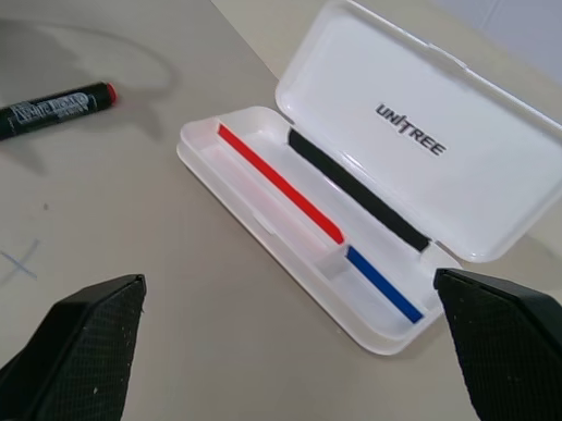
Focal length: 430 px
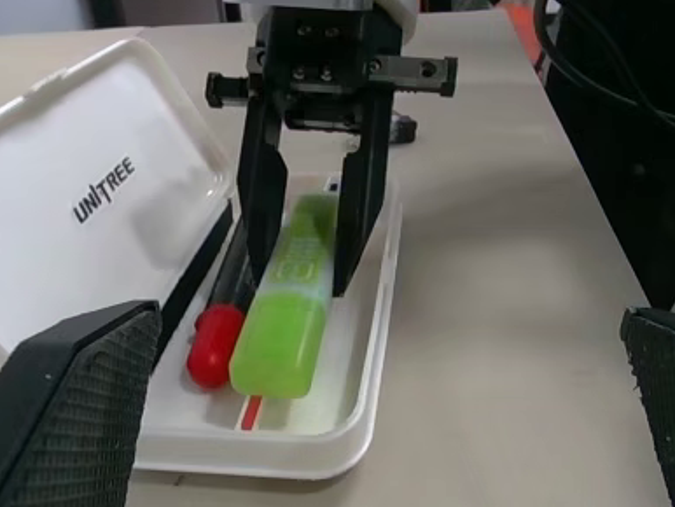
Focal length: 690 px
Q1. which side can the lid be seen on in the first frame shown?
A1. right

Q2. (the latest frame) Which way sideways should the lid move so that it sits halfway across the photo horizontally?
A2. right

